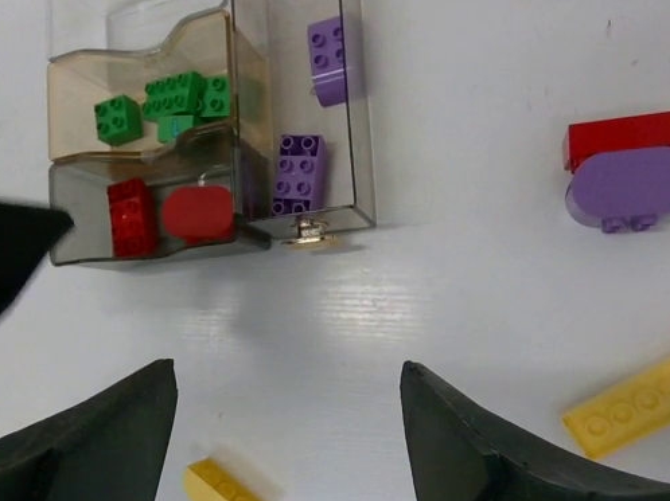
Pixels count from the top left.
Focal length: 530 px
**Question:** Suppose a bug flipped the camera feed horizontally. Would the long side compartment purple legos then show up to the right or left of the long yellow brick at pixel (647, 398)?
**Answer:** right

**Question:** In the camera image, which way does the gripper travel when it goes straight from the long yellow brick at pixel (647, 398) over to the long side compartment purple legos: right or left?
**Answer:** left

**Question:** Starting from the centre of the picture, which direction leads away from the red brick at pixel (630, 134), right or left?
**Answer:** left

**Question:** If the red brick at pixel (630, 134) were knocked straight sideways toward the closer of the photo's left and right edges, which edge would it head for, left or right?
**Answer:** right

